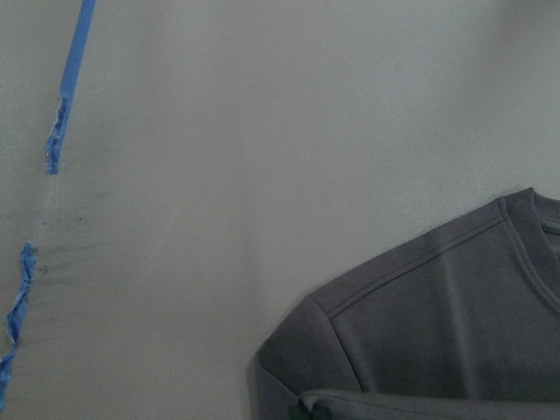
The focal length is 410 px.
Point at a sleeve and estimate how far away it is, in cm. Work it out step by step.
Position in the image: (302, 358)
Endpoints: (257, 374), (339, 341)
Apparent size = √((339 - 257)² + (374 - 341)²) = 88 px
True size ≈ 4.8 cm
Distance = focal length · true size / apparent size = 410 · 4.8 / 88 = 22.4 cm
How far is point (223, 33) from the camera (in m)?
0.29
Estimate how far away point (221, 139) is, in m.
0.26
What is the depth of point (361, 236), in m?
0.24
